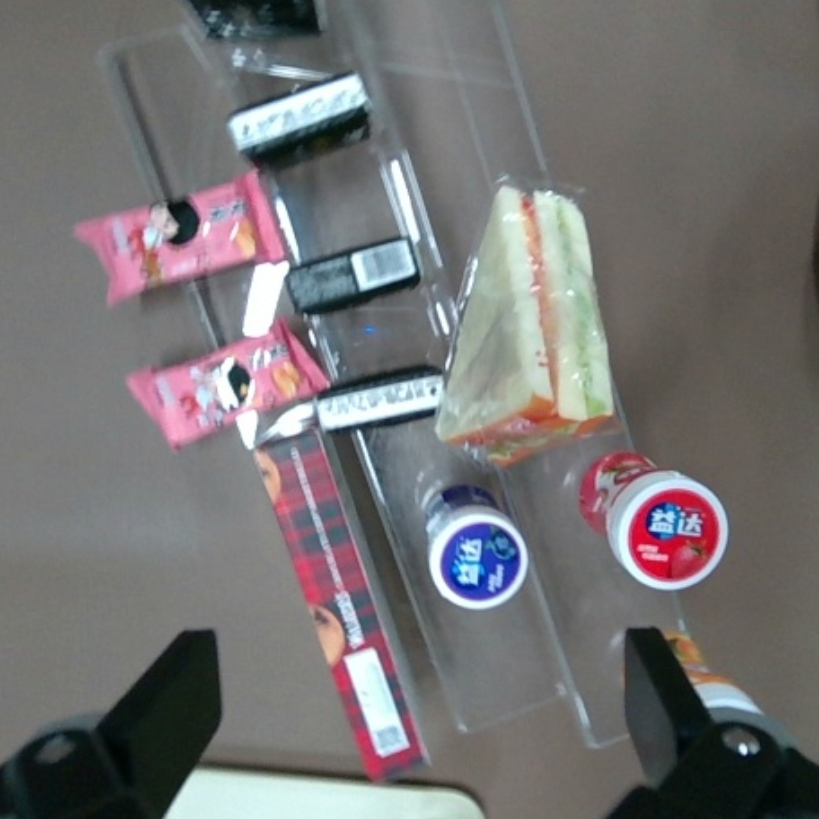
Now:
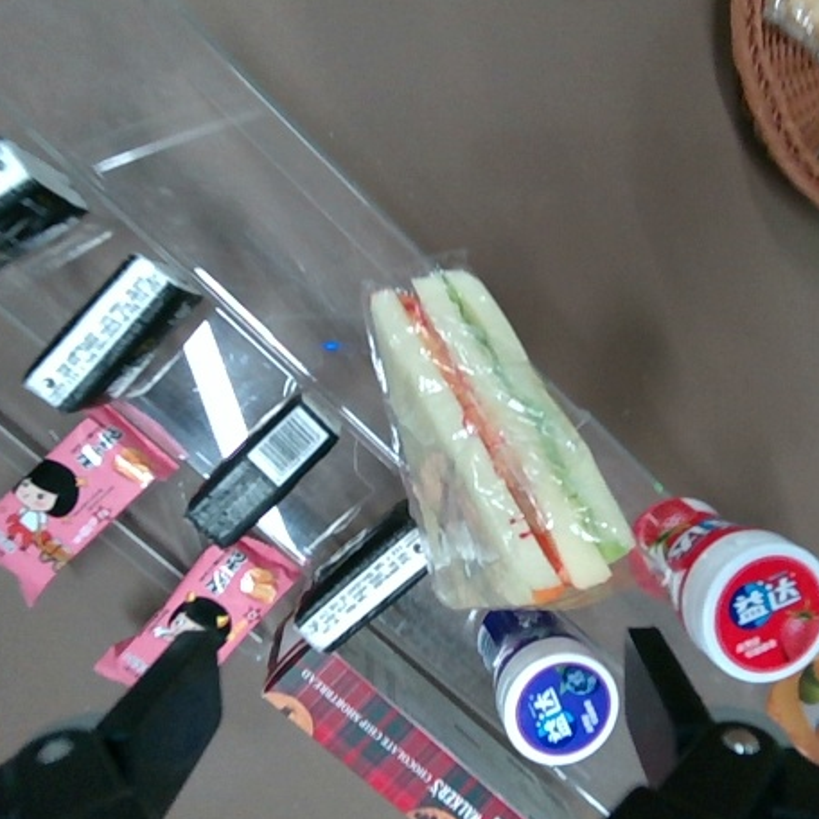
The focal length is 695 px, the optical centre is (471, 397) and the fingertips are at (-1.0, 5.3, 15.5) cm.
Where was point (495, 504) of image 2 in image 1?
[530, 339]
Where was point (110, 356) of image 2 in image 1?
[296, 133]
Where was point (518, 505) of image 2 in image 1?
[545, 346]
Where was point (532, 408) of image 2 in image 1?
[582, 302]
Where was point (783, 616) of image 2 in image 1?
[682, 542]
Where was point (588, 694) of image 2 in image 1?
[504, 560]
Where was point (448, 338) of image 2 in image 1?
[543, 234]
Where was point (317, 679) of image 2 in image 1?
[299, 460]
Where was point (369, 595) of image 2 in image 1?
[380, 406]
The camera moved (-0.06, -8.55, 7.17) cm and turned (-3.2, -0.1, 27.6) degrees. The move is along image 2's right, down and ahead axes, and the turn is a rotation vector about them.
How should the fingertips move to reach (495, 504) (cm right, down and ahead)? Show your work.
In image 1: (530, 339)
Lens distortion: small
Corrected for the turn = (530, 339) rotated by (3.2, 0.1, -27.6) degrees = (489, 280)
Parallax in y = 280 - 504 = -224 px
Pixels from centre = 280 - 397 = -117 px
Depth = (focal length * move down - pixels from centre * move ahead) / parallax = (695 * (-8.55) - (-117) * 7.17) / (-224) = (-5942.25 - (-838.89)) / (-224) = -5103.36 / (-224) = 22.8 cm
Right of the camera = (x - centre x) * depth / focal length = (495 - 471) * 22.8 / 695 = 0.8 cm
Down from the camera = (y - centre y) * depth / focal length = (504 - 397) * 22.8 / 695 = 3.5 cm
Offset = (right, down, depth) - fingertips = (0.8, 3.5, 22.8) - (-1.0, 5.3, 15.5) = (1.8, -1.8, 7.3) cm
Between the fingers? no
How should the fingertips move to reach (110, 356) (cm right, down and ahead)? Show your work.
In image 1: (296, 133)
Lens distortion: small
Corrected for the turn = (296, 133) rotated by (3.2, 0.1, -27.6) degrees = (180, 203)
Parallax in y = 203 - 356 = -153 px
Pixels from centre = 203 - 397 = -194 px
Depth = (focal length * move down - pixels from centre * move ahead) / parallax = (695 * (-8.55) - (-194) * 7.17) / (-153) = (-5942.25 - (-1390.98)) / (-153) = -4551.27 / (-153) = 29.7 cm
Right of the camera ~ -15.6 cm
Down from the camera ~ -1.8 cm
Offset = (right, down, depth) - fingertips = (-15.6, -1.8, 29.7) - (-1.0, 5.3, 15.5) = (-14.6, -7.1, 14.2) cm
Between the fingers? no
